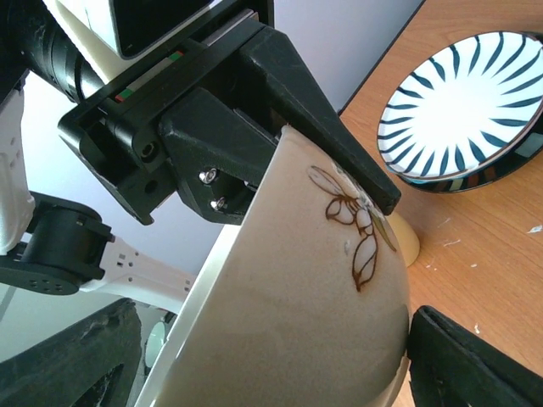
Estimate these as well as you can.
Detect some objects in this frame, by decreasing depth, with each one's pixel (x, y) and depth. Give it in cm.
white striped plate: [466, 106], 40.0 cm
black plate: [532, 145], 33.4 cm

